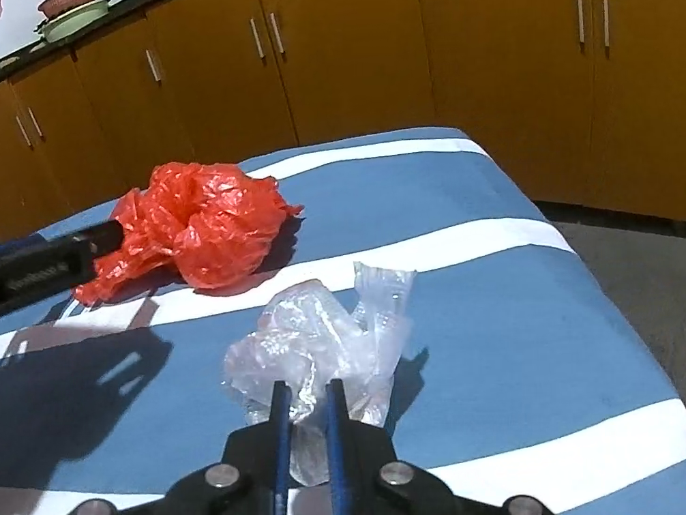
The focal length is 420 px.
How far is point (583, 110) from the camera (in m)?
0.72
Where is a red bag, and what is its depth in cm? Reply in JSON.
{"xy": [200, 228], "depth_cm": 21.9}
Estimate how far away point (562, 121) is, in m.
0.77
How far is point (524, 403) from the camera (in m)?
0.14
